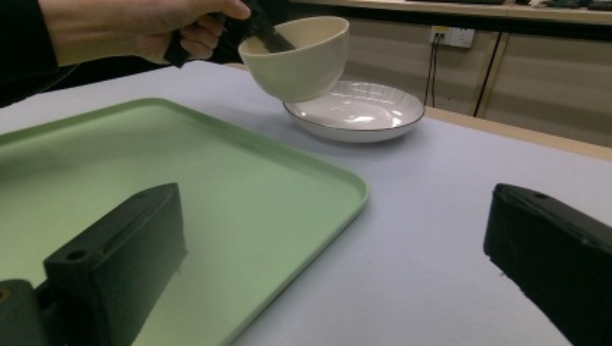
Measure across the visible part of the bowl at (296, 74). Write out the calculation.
Physical span ≈ 10.2 cm
Opposite edges: (254, 79), (346, 40)
Apparent span = sqrt((346 - 254)^2 + (79 - 40)^2) = 100 px
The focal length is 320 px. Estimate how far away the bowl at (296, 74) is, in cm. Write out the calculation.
Distance = focal length * physical span / apparent span = 320 * 10.2 / 100 = 32.6 cm
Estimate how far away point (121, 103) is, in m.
0.43
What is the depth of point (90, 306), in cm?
5.5
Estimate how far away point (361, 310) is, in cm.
18.8
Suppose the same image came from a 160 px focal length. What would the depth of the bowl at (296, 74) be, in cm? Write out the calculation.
Distance = focal length * physical span / apparent span = 160 * 10.2 / 100 = 16.3 cm
